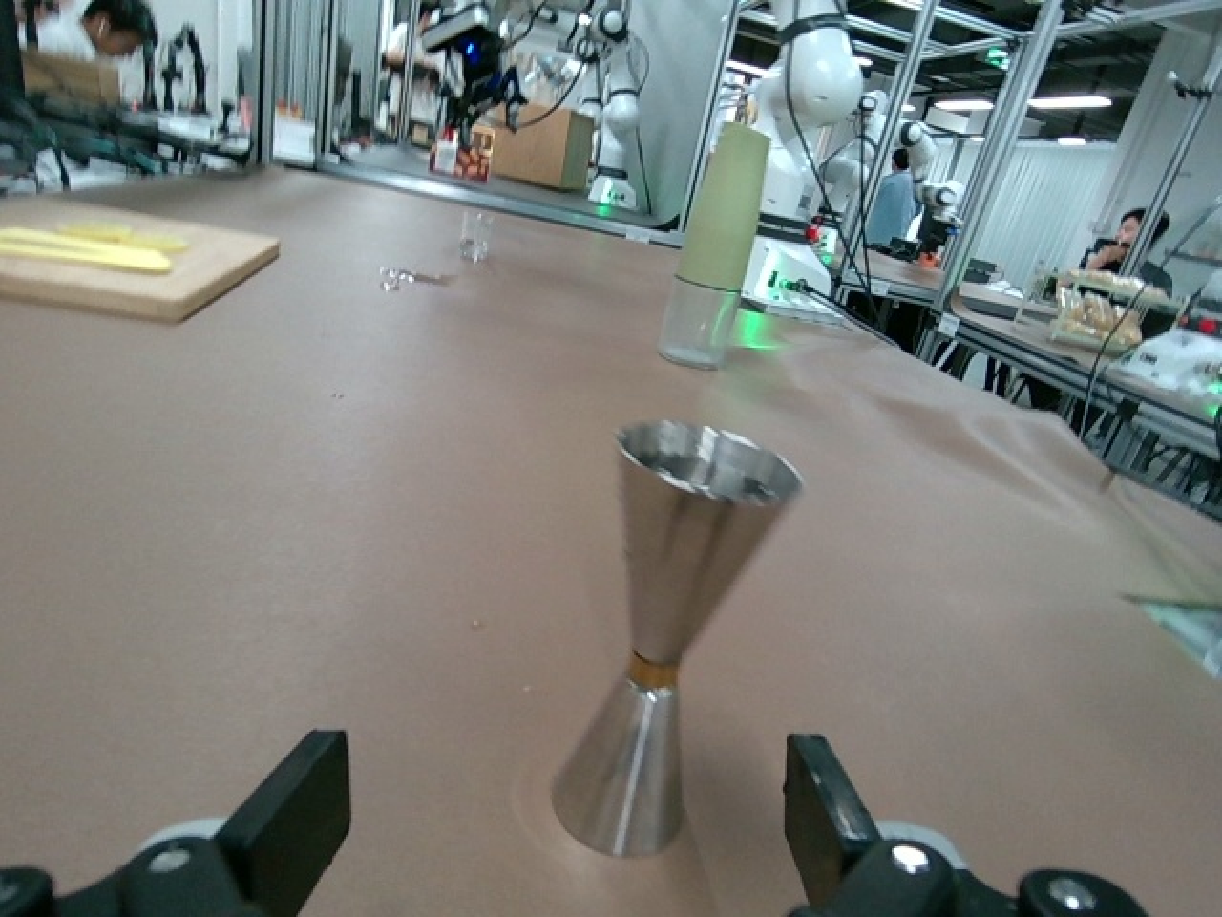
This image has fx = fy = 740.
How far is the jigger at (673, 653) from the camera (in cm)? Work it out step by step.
Actual span: about 12.4 cm
Edge pixels: (636, 855), (715, 430)
Apparent span = sqrt((715 - 636)^2 + (855 - 430)^2) = 432 px
Distance from the camera = focal length * actual span / apparent span = 740 * 12.4 / 432 = 21.2 cm
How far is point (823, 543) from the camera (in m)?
0.435
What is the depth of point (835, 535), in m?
0.447
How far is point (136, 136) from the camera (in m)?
1.400
